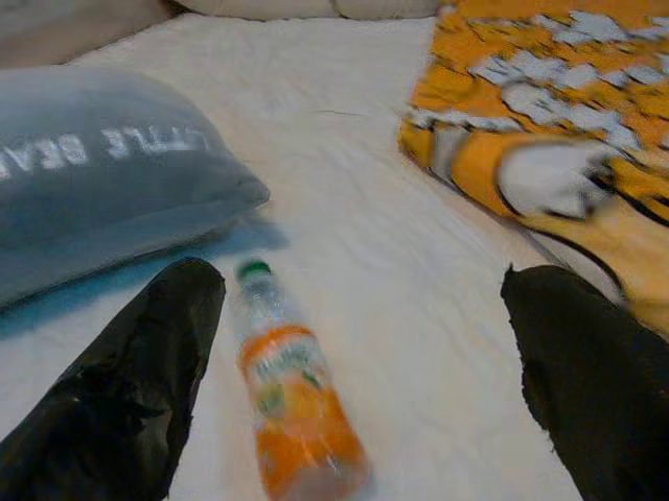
Give the 3D distance separating point (363, 469) and the orange bottle located at (292, 401). Answer in cm. Just the number. 5.2
Check which of point (38, 176) and point (536, 176) is farther from the camera. point (536, 176)
What is the direct line distance between point (249, 106) and point (412, 288) in cm? Just the number. 43.4
From this vantage point, how far off is the orange bottle located at (292, 401) in cm? Just the number. 23.7
Can you measure point (536, 176) to point (396, 241) in cm? Just the number. 13.5
